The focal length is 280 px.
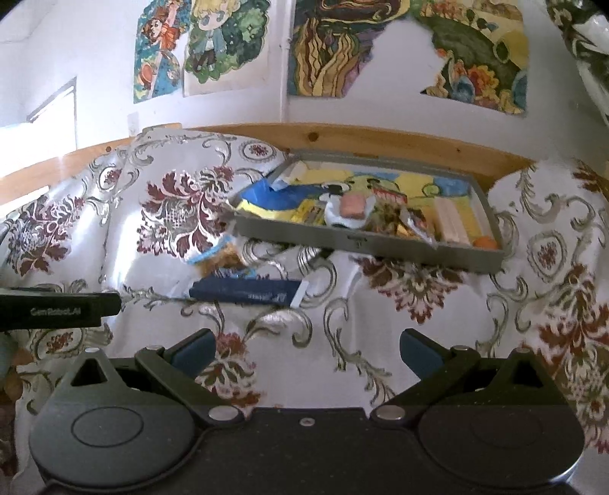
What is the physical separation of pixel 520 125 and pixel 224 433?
683 millimetres

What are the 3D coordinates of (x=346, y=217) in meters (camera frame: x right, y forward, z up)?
(0.049, 0.349, 0.057)

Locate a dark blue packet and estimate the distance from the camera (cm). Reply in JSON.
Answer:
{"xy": [244, 291], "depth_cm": 30.4}

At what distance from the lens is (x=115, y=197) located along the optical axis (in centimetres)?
36.2

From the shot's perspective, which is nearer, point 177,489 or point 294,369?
point 177,489

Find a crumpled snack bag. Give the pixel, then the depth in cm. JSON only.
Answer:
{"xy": [219, 259], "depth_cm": 38.2}

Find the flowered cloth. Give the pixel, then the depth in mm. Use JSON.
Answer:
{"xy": [381, 324], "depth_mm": 281}

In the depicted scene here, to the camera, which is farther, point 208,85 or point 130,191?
point 208,85

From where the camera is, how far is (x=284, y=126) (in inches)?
21.24

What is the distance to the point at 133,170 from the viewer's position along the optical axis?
0.394 m

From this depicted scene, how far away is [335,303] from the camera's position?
293 millimetres

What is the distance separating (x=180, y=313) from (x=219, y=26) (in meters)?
0.709

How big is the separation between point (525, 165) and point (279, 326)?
527mm

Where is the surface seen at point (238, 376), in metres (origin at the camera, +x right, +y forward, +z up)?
(-0.066, 0.253, -0.109)

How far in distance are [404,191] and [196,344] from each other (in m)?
0.452

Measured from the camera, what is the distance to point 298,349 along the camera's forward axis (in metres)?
0.273

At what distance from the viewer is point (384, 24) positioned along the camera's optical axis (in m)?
0.426

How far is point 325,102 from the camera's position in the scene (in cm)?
55.3

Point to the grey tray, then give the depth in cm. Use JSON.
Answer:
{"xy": [354, 241], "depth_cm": 33.5}

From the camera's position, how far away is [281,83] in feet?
1.826

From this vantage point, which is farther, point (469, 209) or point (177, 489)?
point (469, 209)
